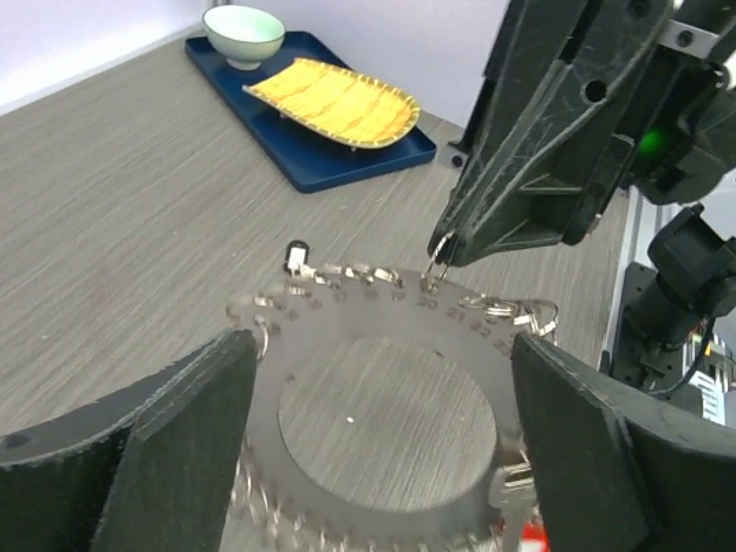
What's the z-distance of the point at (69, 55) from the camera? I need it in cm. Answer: About 69.8 centimetres
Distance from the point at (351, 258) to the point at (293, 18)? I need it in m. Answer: About 0.510 metres
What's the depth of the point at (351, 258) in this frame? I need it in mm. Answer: About 561 millimetres
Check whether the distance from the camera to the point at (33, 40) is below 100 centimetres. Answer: Yes
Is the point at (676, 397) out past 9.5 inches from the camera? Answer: Yes
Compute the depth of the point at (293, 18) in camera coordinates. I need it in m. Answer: About 0.866 metres
